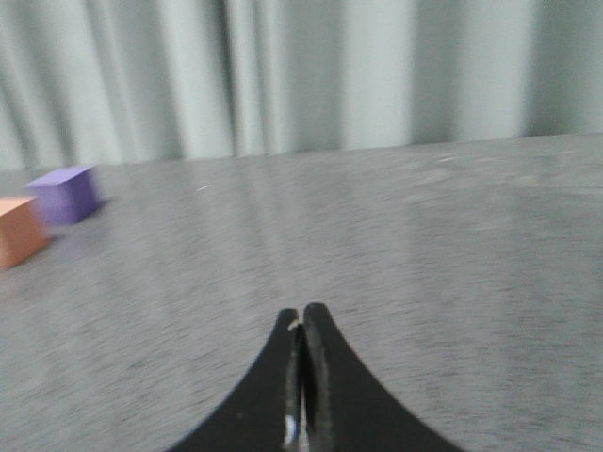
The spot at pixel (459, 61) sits 61.6 centimeters from the camera.
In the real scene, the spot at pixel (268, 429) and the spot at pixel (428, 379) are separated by 24.5 centimeters, point to point.
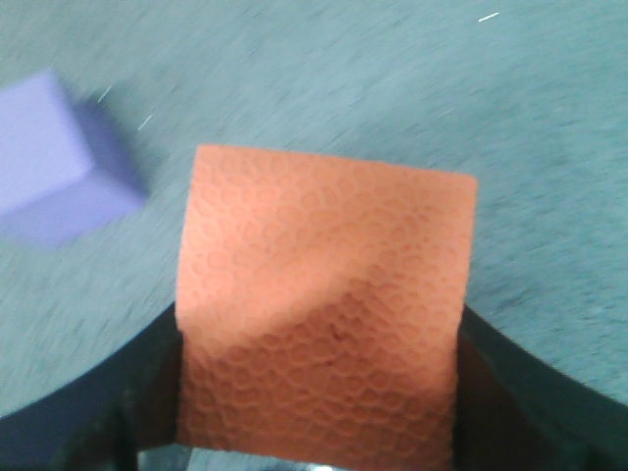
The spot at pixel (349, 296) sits 10.4 centimeters from the camera.
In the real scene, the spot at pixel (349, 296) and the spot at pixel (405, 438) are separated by 3.1 centimeters, point to point.
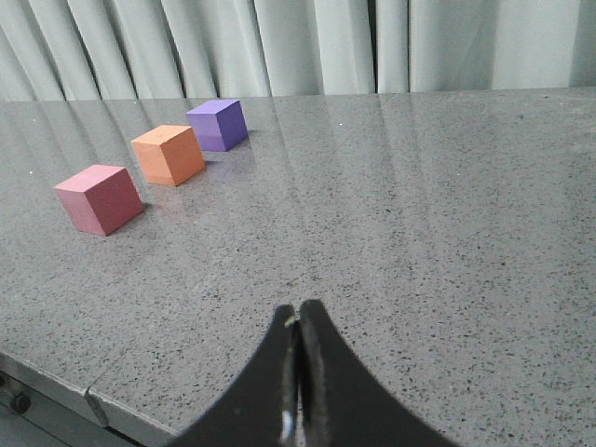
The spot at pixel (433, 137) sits 55.8 centimeters from the camera.
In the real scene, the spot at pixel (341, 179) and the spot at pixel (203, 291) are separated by 20.8 centimeters, point to point.
